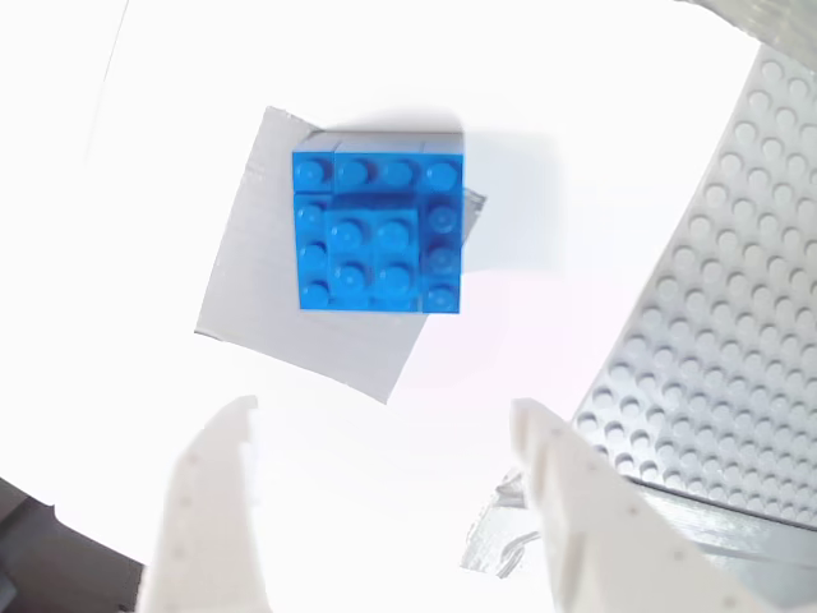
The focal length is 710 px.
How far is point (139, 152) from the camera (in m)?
0.147
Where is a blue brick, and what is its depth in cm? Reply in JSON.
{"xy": [378, 217], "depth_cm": 12.4}
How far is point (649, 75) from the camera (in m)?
0.139
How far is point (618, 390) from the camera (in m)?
0.167
